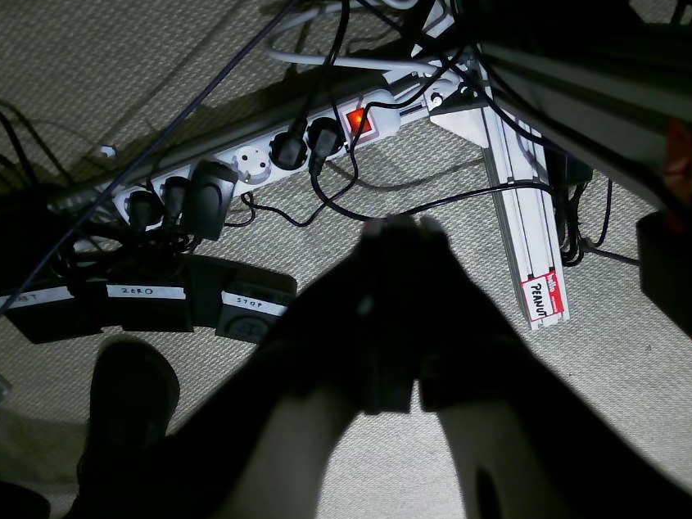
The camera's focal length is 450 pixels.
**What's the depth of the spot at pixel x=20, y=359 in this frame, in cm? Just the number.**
67.6

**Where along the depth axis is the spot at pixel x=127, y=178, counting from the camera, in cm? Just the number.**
50.3

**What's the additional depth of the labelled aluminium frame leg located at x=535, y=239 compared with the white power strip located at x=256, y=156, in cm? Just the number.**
9.0

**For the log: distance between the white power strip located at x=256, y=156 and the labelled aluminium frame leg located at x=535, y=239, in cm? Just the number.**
36.7

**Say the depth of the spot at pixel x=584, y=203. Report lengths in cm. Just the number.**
57.3

